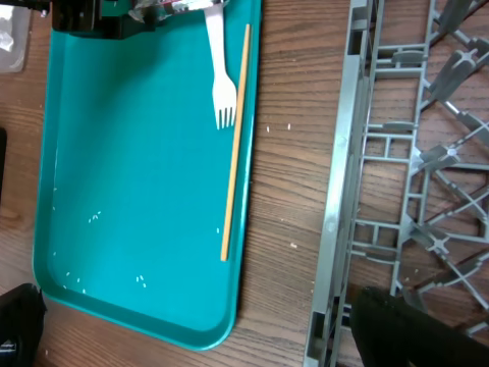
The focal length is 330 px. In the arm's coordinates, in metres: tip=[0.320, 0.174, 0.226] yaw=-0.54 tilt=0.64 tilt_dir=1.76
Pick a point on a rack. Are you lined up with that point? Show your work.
Rack: pixel (352, 153)
Spot straight below the gripper: (310, 229)
Gap right in the picture ≈ 0.038 m
Gap up in the picture ≈ 0.059 m
Picture right, in the arm's axes = (cos(yaw), sin(yaw)) = (cos(-0.54), sin(-0.54)) = (0.858, -0.514)
Picture up, in the arm's axes = (-sin(yaw), cos(yaw)) = (0.514, 0.858)
Move = gap right · picture right + gap up · picture up = 0.038 · (0.858, -0.514) + 0.059 · (0.514, 0.858) = (0.063, 0.031) m
Goal = tip + move = (0.320, 0.174) + (0.063, 0.031) = (0.383, 0.205) m
Length of the move = √(0.063² + 0.031²) = 0.070 m
Lined up (within 0.02 m)? 0.070 ≥ 0.02, so no
